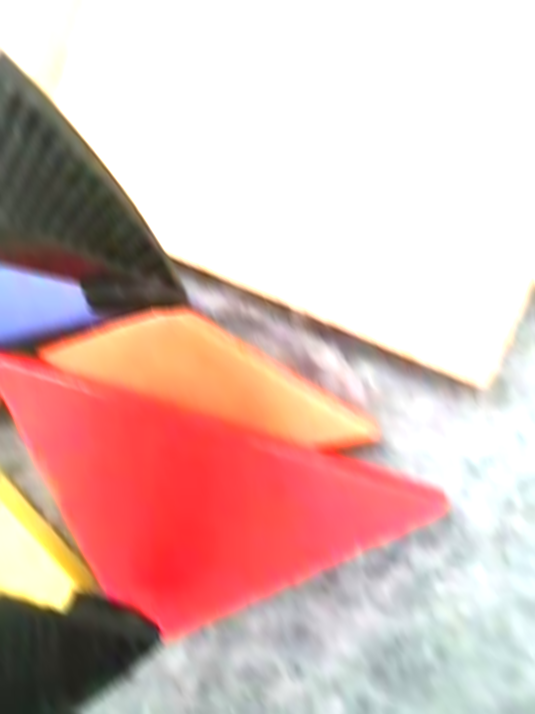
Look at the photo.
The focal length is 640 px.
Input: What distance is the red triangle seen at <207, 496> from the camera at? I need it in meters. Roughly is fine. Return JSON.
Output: {"value_m": 0.13}
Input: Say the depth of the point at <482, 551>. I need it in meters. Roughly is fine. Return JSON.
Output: {"value_m": 0.13}
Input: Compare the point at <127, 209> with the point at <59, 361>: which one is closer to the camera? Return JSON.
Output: {"value": "point at <127, 209>"}
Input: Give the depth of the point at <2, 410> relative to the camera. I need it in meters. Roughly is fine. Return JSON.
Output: {"value_m": 0.16}
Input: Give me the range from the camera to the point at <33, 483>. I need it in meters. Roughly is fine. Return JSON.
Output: {"value_m": 0.16}
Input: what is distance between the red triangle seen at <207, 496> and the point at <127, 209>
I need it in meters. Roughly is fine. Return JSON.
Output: {"value_m": 0.06}
